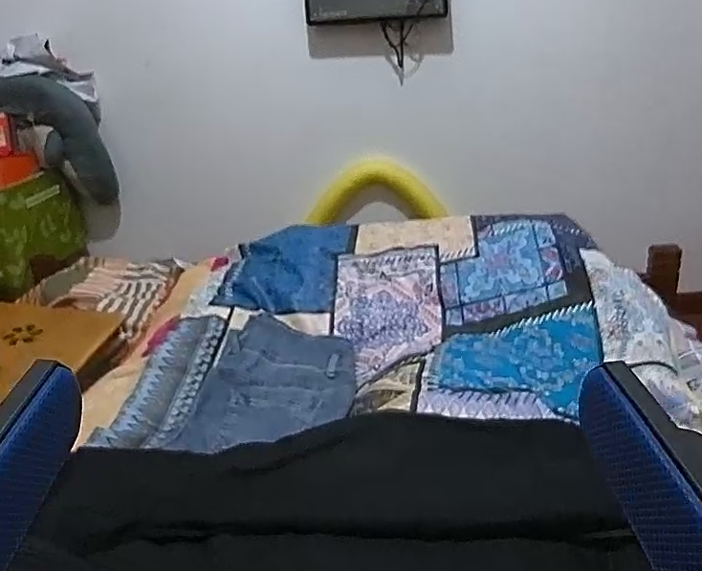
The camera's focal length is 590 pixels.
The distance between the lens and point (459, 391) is 61 centimetres.
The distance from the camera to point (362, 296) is 93 centimetres.
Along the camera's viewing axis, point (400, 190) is 174 centimetres out.
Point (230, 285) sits 98 centimetres from the camera.
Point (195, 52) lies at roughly 167 centimetres from the camera.
